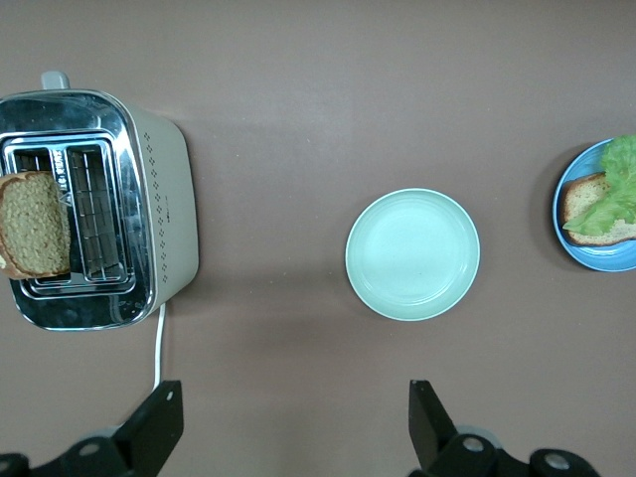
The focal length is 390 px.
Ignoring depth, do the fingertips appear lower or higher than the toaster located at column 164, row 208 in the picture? lower
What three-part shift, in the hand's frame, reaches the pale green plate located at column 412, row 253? right: 5.8 in, up: 0.3 in, forward: 16.6 in
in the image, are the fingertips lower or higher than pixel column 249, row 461 higher
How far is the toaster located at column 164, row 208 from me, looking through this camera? approximately 17.3 in
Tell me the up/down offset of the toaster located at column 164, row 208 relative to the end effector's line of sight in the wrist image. up: 3.0 in
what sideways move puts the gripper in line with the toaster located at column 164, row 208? left: 6.7 in
